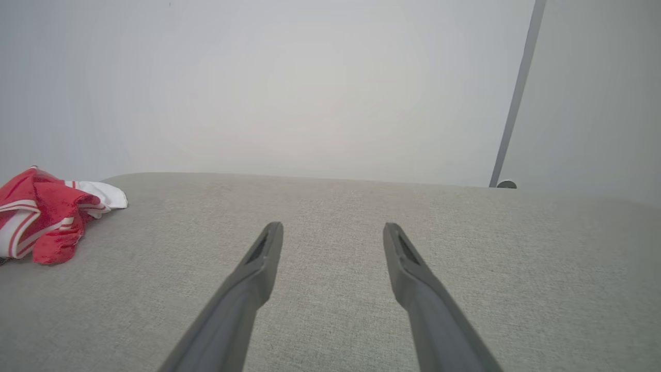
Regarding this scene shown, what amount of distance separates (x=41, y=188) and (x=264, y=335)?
38.4cm

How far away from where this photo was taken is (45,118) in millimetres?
773

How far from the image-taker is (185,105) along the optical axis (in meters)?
0.66

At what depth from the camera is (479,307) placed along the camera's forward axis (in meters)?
0.21

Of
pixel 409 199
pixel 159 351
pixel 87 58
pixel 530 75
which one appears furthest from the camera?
pixel 87 58

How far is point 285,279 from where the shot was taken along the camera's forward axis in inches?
9.73

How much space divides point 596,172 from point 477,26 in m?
0.45

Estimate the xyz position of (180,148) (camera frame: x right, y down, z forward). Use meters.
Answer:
(-0.421, -0.106, 0.723)

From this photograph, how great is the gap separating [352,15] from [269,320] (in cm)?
54.7

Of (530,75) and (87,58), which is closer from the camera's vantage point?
(530,75)

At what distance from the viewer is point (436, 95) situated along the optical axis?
54.1cm

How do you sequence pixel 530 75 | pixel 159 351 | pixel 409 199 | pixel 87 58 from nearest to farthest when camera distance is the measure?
pixel 159 351
pixel 409 199
pixel 530 75
pixel 87 58

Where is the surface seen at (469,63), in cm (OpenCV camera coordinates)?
(28.3, -24.4, 50.2)

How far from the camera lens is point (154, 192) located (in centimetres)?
46.0

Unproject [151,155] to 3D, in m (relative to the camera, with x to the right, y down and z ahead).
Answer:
(-0.529, -0.089, 0.756)

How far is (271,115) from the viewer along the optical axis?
2.069 ft

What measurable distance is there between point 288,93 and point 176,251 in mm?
428

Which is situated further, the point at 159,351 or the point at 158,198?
the point at 158,198

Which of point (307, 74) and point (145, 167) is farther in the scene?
point (145, 167)

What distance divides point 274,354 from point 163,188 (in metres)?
0.41

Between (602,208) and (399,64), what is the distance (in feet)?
1.36

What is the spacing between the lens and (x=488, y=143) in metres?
0.56

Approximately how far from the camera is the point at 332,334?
0.20m
